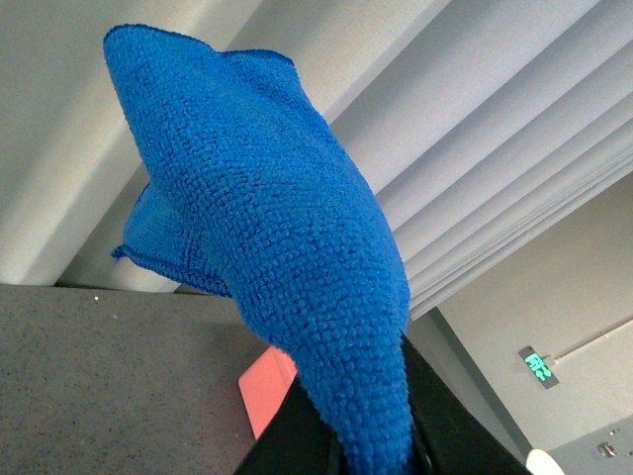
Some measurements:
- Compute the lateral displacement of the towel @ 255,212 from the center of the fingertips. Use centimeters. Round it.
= left by 2
